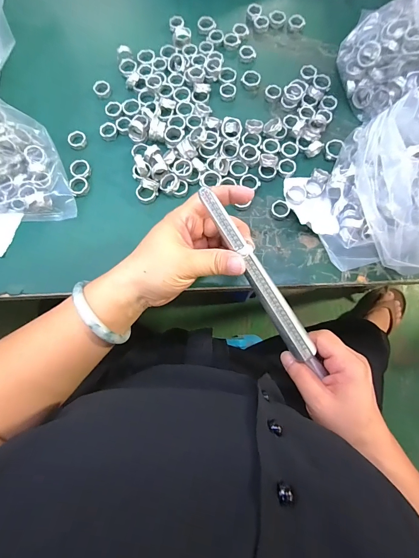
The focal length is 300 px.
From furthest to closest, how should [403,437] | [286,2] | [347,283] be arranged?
[403,437] → [286,2] → [347,283]

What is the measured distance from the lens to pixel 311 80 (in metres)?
0.378

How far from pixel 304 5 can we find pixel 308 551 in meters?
0.595

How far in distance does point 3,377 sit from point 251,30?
19.41 inches

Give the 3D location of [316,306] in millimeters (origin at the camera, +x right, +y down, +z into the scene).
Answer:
(372, 96, 1061)

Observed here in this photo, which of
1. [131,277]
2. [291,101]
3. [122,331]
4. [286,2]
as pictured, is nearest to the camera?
[131,277]

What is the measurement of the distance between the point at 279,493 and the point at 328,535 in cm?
3.3

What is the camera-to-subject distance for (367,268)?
1.068 ft

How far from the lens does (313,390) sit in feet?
0.909

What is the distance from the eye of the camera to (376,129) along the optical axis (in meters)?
0.287

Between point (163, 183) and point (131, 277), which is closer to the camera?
point (131, 277)

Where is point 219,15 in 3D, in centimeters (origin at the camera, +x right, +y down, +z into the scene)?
(1.4, -37.1, 42.1)

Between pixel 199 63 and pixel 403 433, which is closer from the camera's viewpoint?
pixel 199 63

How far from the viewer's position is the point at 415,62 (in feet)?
1.058

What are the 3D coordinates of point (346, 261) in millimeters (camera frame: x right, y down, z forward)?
(136, -17, 303)

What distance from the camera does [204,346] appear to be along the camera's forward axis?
363mm

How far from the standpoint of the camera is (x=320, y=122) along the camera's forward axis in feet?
1.178

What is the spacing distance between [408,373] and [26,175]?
1179 millimetres

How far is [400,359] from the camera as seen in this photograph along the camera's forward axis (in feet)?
3.395

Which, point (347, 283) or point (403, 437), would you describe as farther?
point (403, 437)

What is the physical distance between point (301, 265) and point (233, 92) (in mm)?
233

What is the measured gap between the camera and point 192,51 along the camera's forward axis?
39.0 centimetres

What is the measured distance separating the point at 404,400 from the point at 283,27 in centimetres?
109.5
